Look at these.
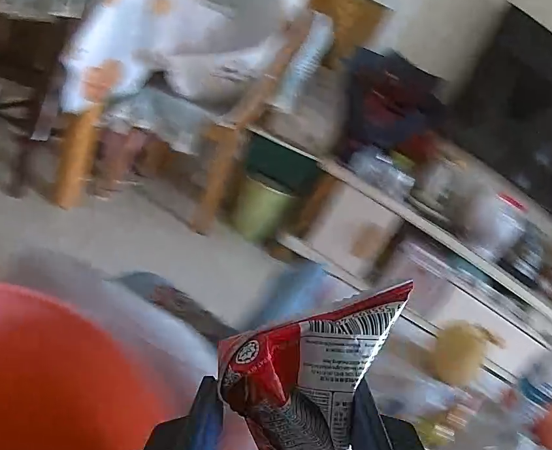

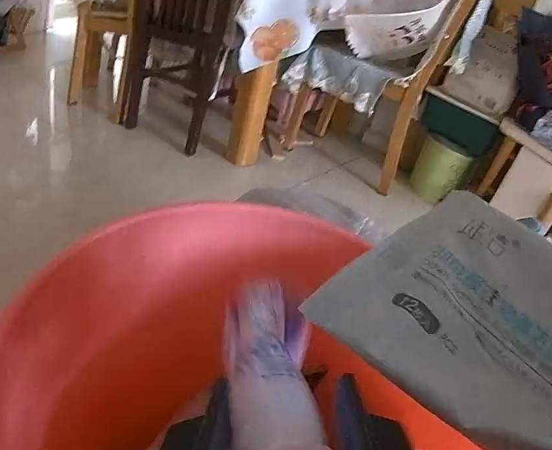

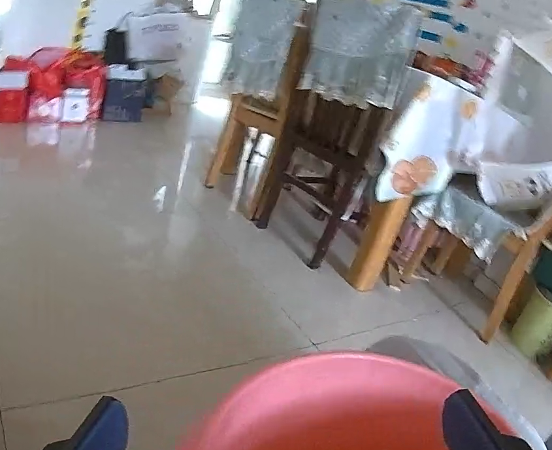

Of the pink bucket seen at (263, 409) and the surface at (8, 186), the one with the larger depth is the surface at (8, 186).
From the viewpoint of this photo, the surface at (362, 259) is 53.7in away.
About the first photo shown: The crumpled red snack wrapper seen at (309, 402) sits 3.9in from the camera.
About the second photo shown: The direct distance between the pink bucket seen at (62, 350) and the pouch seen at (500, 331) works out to 7.2in.
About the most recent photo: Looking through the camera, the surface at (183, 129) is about 109.6in away.
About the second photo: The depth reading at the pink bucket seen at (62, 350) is 6.4in.
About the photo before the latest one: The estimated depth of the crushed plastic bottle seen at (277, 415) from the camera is 4.0in.
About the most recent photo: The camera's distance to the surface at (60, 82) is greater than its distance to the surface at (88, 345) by 56.3in.
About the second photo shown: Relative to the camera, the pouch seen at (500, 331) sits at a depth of 4.5in.
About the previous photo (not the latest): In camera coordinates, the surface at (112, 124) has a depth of 57.8in.
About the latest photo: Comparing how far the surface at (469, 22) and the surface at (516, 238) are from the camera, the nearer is the surface at (516, 238).
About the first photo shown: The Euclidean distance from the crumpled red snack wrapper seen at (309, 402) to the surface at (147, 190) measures 64.3in.
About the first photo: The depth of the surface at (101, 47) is 39.3in.
